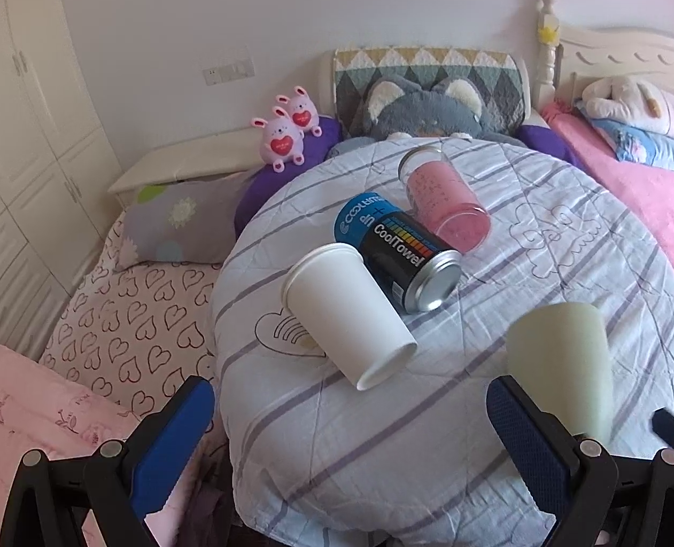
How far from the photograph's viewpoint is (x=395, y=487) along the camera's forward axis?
181 millimetres

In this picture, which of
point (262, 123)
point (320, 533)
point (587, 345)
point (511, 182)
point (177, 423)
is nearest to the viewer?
point (177, 423)

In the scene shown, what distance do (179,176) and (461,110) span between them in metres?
1.088

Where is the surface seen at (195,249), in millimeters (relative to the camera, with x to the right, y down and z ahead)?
(-473, -83, 1029)

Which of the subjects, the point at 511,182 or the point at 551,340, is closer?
the point at 551,340

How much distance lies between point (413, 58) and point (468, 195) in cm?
95.2

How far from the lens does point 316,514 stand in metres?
0.221

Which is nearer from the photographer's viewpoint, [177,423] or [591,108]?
[177,423]

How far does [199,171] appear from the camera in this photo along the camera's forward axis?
119.2 centimetres

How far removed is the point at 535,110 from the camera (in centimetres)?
98.8

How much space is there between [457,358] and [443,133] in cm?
84.6

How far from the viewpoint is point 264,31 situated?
1.067 meters

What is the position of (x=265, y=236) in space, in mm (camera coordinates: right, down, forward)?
(-84, -44, 381)

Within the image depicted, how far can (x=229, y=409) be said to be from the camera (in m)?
0.261

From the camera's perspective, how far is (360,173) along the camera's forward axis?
18.06 inches

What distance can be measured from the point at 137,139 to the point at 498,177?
6.207ft

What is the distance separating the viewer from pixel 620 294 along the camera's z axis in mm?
243

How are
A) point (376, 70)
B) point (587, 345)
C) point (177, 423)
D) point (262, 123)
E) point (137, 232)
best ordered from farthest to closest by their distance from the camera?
1. point (137, 232)
2. point (376, 70)
3. point (262, 123)
4. point (587, 345)
5. point (177, 423)

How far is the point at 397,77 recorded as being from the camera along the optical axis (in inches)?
36.90

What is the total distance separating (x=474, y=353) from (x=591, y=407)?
111 millimetres

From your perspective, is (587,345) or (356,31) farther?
(356,31)

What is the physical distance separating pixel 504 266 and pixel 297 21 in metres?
1.272

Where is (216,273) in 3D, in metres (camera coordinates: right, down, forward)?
(-0.386, -0.003, 1.006)
